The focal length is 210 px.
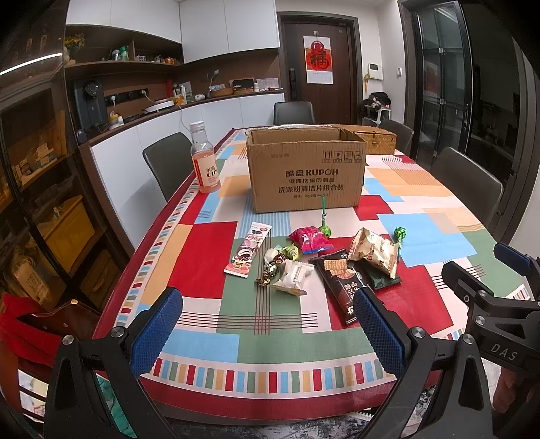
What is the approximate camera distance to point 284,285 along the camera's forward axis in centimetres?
26.6

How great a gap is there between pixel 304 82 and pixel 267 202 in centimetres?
246.2

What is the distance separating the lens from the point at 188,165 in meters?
1.022

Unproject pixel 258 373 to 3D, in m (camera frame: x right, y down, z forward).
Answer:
(-0.010, 0.164, 0.195)

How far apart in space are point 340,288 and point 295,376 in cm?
12.9

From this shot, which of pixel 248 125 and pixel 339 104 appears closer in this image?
pixel 248 125

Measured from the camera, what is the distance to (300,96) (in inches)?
86.42

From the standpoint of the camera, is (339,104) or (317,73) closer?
(317,73)

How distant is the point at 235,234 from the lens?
399 millimetres

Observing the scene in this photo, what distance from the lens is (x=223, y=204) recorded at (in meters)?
0.495

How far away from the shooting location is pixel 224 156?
2.584ft

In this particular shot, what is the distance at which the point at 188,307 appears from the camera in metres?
0.273

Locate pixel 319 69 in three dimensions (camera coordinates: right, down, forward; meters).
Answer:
(0.645, -1.978, 1.947)

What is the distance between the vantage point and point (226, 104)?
6.169ft

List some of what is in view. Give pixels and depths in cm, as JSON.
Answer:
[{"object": "table", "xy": [209, 253], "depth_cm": 36.0}, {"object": "cardboard box", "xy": [305, 170], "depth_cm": 37.9}]

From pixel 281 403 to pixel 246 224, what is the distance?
1.087 ft

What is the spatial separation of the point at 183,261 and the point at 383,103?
8.418ft

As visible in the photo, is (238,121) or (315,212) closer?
(315,212)
